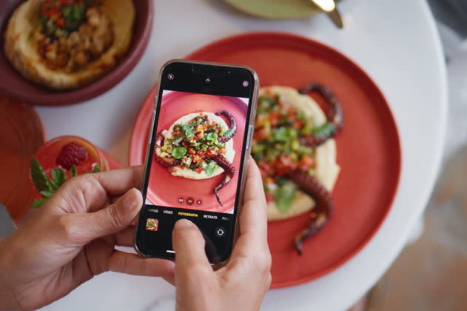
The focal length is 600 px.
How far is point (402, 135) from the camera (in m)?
0.54
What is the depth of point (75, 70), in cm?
51.7
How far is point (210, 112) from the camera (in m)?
0.47
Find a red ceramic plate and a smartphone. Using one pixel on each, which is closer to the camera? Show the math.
Red ceramic plate: pixel (354, 148), depth ≈ 54.2 cm
Smartphone: pixel (197, 155), depth ≈ 46.2 cm
Comparison: 46.2 < 54.2
Closer to the camera: smartphone
